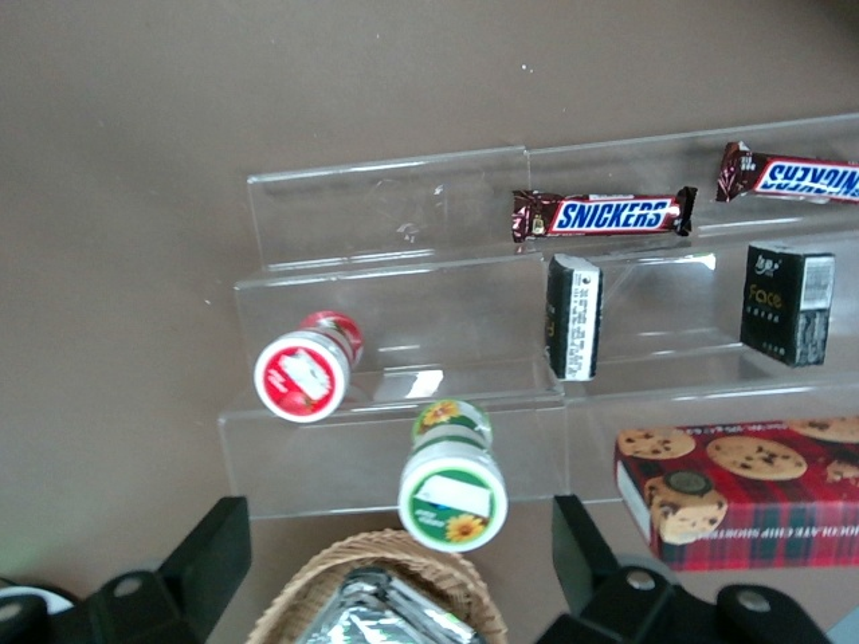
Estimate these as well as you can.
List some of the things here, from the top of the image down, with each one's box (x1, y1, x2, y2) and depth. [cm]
- clear plastic tiered rack: [220, 115, 859, 518], 46.3 cm
- Snickers chocolate bar: [715, 142, 859, 204], 39.5 cm
- Snickers chocolate bar: [513, 186, 697, 243], 41.3 cm
- small black box: [741, 243, 835, 366], 32.4 cm
- small black box: [545, 254, 603, 381], 32.6 cm
- white bottle red lid: [254, 311, 362, 423], 31.1 cm
- red cookie box: [615, 416, 859, 570], 25.8 cm
- white bottle green lid: [397, 428, 509, 553], 25.8 cm
- wicker basket: [246, 530, 507, 644], 51.9 cm
- silver foil packet: [297, 568, 486, 644], 44.9 cm

